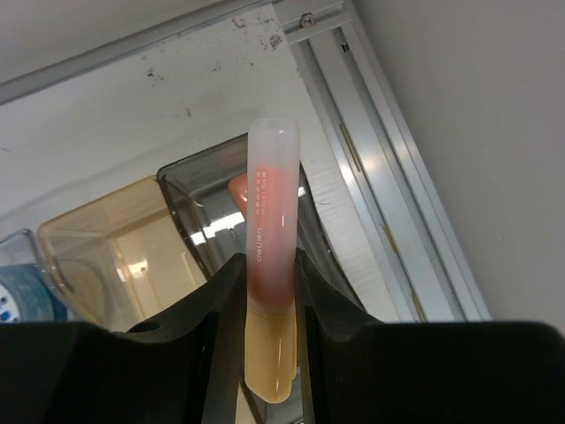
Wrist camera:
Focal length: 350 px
Between the amber box seen at x=98, y=239 and the pinkish marker seen at x=271, y=222, the one that comes first in depth is the pinkish marker.
The scene depth at the spot at x=241, y=102 is 276 millimeters.
The range from the camera to the spot at x=214, y=314 is 83 millimeters.
